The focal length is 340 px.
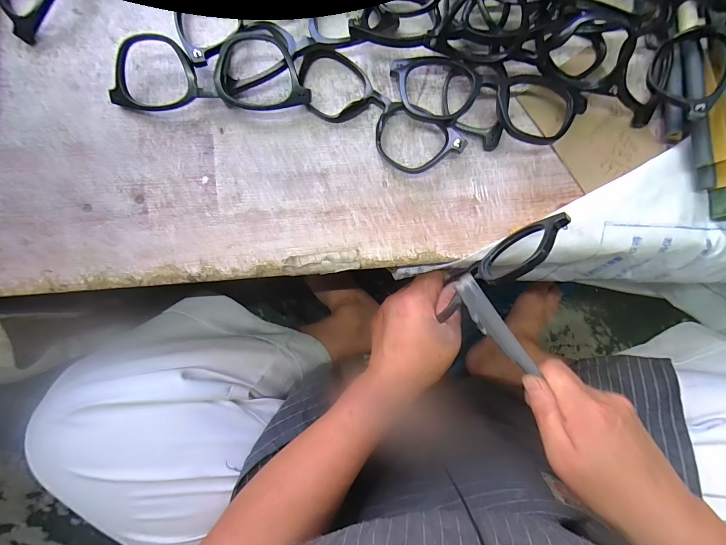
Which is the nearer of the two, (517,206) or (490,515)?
(490,515)

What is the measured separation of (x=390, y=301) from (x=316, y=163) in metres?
0.123

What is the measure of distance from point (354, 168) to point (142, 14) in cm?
19.6

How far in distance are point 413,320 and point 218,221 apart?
0.164m

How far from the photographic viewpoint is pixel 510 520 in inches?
8.09

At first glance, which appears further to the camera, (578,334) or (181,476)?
(578,334)

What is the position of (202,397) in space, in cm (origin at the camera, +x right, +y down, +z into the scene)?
(-14.3, 11.2, 30.5)

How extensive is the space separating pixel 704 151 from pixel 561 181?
92 millimetres

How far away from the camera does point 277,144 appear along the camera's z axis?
0.837 feet

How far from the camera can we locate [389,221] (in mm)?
259

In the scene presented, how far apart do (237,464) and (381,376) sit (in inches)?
6.01

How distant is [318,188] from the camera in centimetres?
25.6

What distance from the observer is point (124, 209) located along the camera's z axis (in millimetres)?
251

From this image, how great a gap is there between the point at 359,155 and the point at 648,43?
24.3 cm

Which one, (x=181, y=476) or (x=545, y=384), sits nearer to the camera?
(x=545, y=384)

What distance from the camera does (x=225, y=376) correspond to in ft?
1.074

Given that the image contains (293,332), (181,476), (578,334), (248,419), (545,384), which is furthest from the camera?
(578,334)

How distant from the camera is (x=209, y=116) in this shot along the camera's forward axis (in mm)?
255

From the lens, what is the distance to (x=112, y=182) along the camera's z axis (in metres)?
0.251

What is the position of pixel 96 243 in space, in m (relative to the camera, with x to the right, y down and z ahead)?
(-0.193, -0.021, 0.248)

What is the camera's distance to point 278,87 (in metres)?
0.259

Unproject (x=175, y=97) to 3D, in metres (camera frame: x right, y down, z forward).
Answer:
(-0.140, -0.131, 0.256)

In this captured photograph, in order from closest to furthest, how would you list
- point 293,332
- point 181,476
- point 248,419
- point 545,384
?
point 545,384 → point 181,476 → point 248,419 → point 293,332
